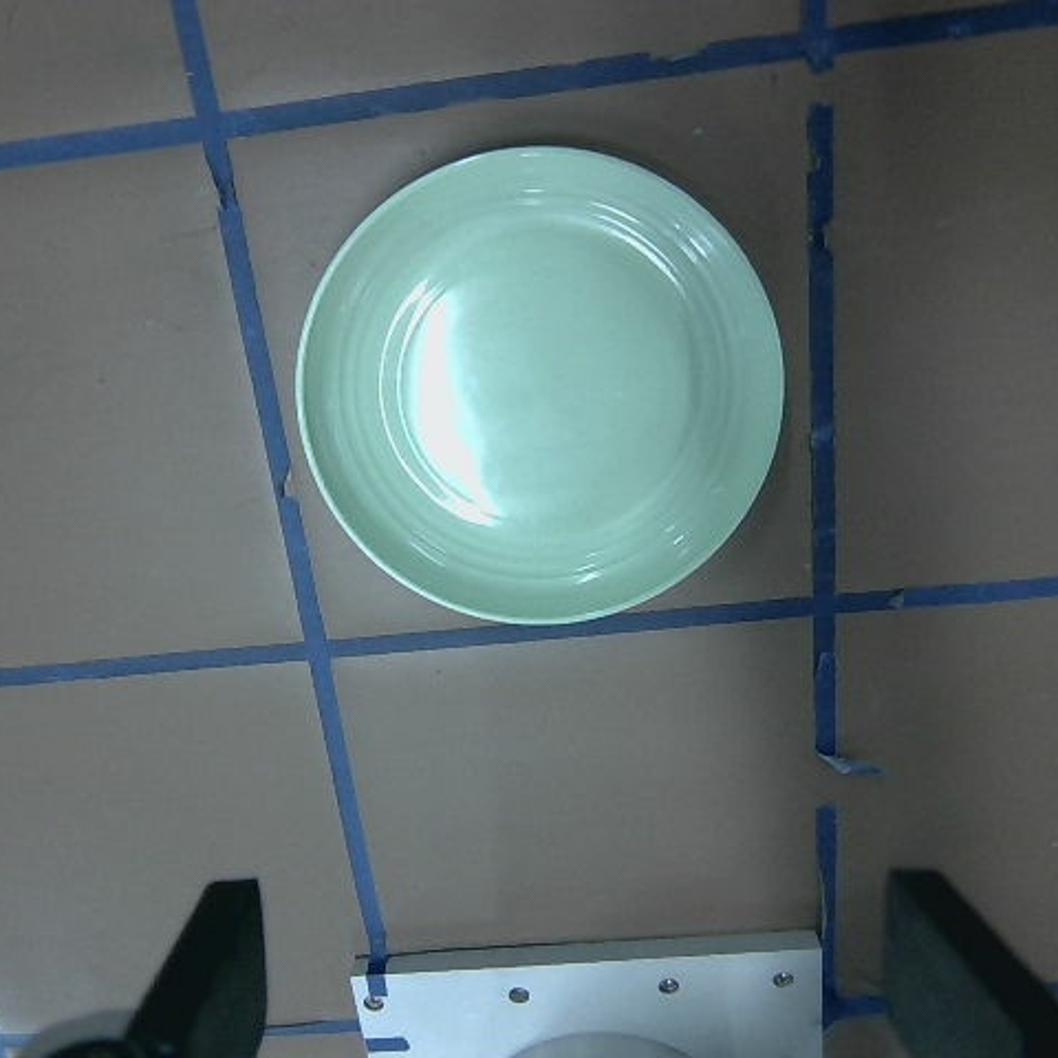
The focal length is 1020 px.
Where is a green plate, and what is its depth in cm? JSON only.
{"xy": [543, 382], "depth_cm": 43.8}
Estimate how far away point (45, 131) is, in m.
0.414
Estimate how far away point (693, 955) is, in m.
0.539
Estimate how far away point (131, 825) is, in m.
0.541
